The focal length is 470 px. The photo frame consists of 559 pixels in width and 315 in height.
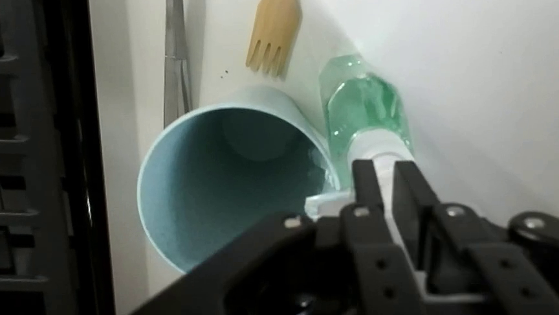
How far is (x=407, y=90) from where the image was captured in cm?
32.0

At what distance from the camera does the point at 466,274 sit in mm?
103

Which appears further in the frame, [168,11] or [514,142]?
[514,142]

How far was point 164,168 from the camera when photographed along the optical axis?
8.83 inches

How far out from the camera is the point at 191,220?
0.25 metres

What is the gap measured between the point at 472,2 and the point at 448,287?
0.782ft

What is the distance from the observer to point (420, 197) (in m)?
0.14

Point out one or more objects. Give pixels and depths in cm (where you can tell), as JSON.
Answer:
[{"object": "wooden fork", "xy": [279, 23], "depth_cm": 30.5}, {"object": "nozzle", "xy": [328, 202]}, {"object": "pale green cup", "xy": [192, 160], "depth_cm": 26.7}]

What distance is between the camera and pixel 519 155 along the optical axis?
0.33 m

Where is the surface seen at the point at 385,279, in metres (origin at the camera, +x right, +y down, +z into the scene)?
(0.021, 0.024, 0.093)

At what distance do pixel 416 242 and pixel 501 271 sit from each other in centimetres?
4.7

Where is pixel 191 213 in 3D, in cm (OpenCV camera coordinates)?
(-4.6, 2.9, 25.1)

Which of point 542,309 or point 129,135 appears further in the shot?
point 129,135

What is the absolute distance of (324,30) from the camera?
0.31 m

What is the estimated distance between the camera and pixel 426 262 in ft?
0.45

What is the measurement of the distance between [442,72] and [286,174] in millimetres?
125

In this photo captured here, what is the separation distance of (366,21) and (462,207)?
0.20 m

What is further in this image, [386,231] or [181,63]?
[181,63]
